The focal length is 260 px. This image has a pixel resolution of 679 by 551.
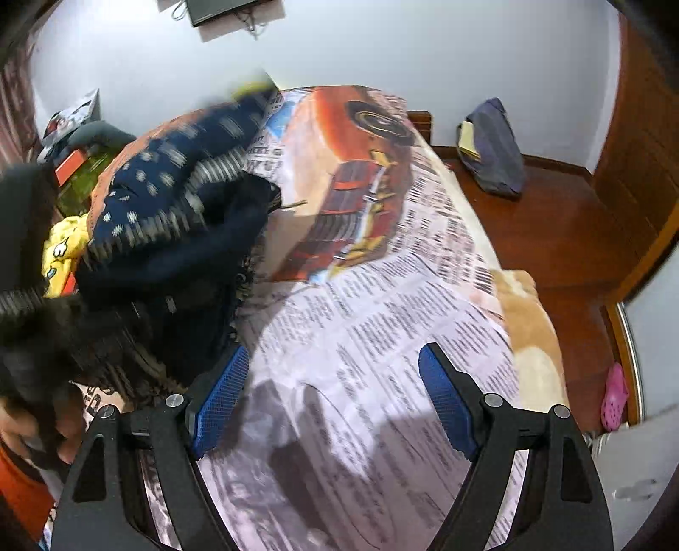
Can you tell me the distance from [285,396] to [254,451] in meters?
0.047

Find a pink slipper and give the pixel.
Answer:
[615,396]

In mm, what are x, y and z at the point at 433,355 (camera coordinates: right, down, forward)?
(42, 31, 99)

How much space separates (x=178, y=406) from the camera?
0.215 ft

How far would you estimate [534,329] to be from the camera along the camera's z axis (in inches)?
7.12

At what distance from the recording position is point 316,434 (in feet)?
0.503

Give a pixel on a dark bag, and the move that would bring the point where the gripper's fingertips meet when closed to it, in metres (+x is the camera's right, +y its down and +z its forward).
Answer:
(494, 148), offset (0.738, -0.635, 0.777)

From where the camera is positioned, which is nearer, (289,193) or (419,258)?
(419,258)

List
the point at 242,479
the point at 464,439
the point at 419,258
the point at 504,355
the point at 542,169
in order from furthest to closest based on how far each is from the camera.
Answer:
1. the point at 542,169
2. the point at 419,258
3. the point at 504,355
4. the point at 242,479
5. the point at 464,439

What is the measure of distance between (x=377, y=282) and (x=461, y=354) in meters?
0.091

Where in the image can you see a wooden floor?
[564, 237]

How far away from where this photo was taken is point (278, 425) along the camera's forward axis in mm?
158

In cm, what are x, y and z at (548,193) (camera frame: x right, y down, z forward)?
(119.0, -47.9, 100.3)

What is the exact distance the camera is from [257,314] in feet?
0.696

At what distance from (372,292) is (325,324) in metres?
0.047

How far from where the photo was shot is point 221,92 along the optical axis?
975mm

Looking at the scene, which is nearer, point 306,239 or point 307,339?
point 307,339

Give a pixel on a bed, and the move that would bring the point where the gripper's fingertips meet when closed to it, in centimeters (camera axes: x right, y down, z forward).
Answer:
[424, 321], offset (7.0, -0.5, 6.1)

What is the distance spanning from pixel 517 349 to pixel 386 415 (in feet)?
0.393

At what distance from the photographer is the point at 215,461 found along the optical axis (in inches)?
5.48

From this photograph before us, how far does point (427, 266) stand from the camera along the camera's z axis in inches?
9.38
